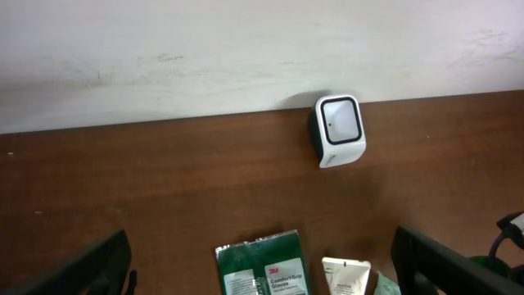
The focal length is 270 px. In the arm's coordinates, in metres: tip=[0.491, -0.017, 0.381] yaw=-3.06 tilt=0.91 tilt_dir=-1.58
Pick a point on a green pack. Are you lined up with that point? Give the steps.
Green pack: pixel (260, 265)
Going straight down, the gripper lands at: (233, 267)
Offset right in the picture: about 0.046 m
Offset up in the picture: about 0.004 m
Picture right, in the arm's axes = (cos(yaw), sin(yaw)) = (cos(-3.06), sin(-3.06)) = (-0.997, -0.082)
Picture up, in the arm's axes = (-sin(yaw), cos(yaw)) = (0.082, -0.997)
Move = offset right * picture right + offset up * picture up = 0.046 * (-0.997, -0.082) + 0.004 * (0.082, -0.997) = (-0.046, -0.008) m
Goal = tip + move = (0.491, -0.017) + (-0.046, -0.008) = (0.445, -0.025) m
Length of the move = sqrt((-0.046)^2 + (-0.008)^2) = 0.047 m
Lined up (within 0.02 m)? 0.047 >= 0.02, so no
